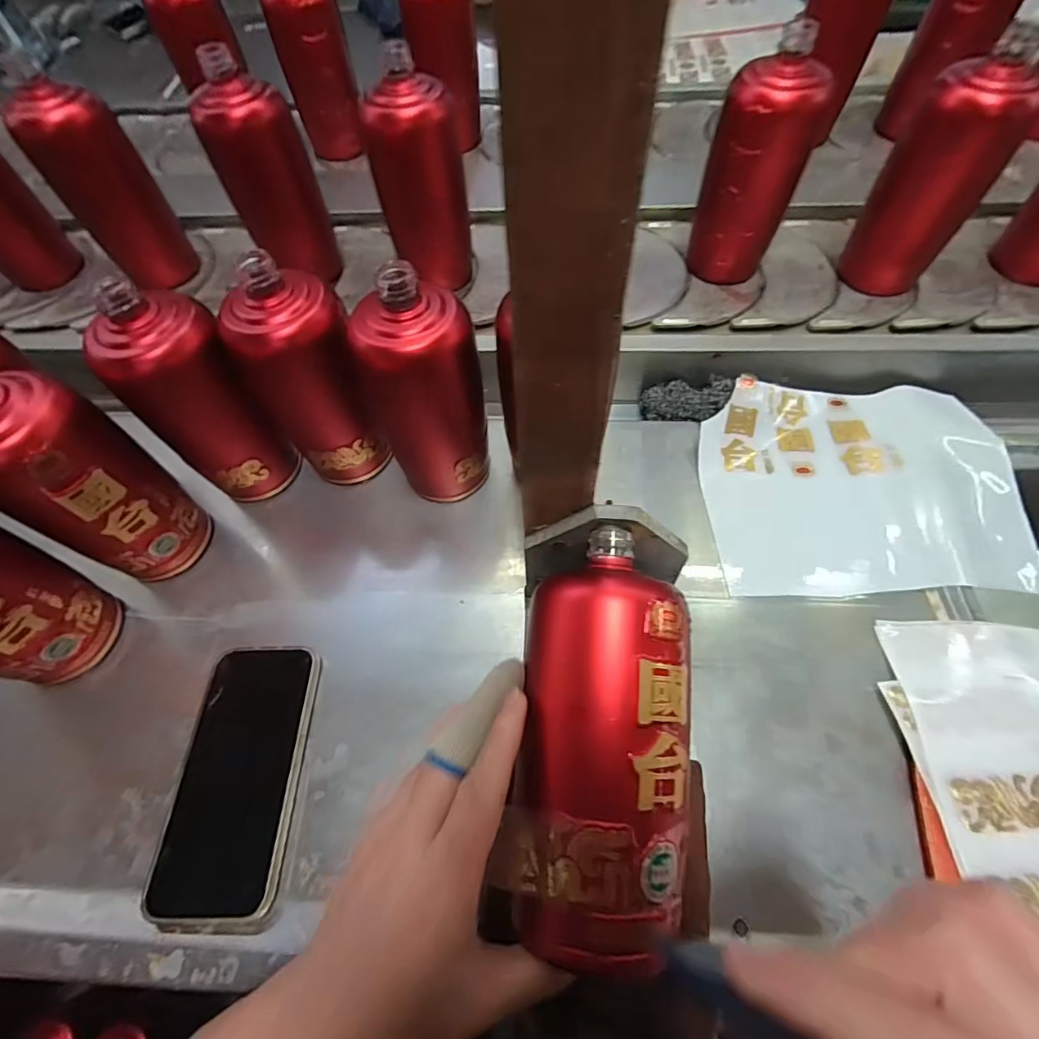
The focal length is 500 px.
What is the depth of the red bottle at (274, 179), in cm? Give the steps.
Edge pixels: (208, 42), (329, 284)
Physical span parallel to the image plane ≈ 25.7 cm
Apparent span = √((329 − 208)² + (284 − 42)²) = 271 px
Depth = focal length × physical span ÷ apparent span = 500 × 25.7 ÷ 271 = 47.4 cm
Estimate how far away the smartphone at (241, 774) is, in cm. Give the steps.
Edge pixels: (286, 648), (199, 932)
Physical span parallel to the image plane ≈ 19.3 cm
Apparent span = √((286 − 199)² + (932 − 648)²) = 297 px
Depth = focal length × physical span ÷ apparent span = 500 × 19.3 ÷ 297 = 32.5 cm
